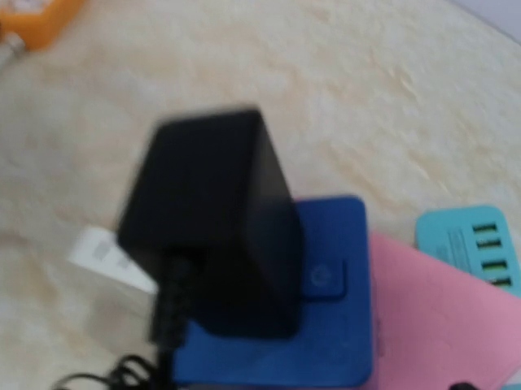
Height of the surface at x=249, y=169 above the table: 5.4 inches.
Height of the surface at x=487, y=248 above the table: 1.7 inches.
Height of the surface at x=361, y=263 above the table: 3.9 inches.
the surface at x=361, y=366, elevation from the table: 3.9 inches.
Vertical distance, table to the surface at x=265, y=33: 0.0 inches.
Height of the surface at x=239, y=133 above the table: 5.4 inches.
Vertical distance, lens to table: 7.7 inches.
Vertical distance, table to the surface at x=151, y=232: 5.2 inches.
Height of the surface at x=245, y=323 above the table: 4.0 inches.
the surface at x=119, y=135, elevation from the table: 0.0 inches.
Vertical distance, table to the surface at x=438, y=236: 1.4 inches.
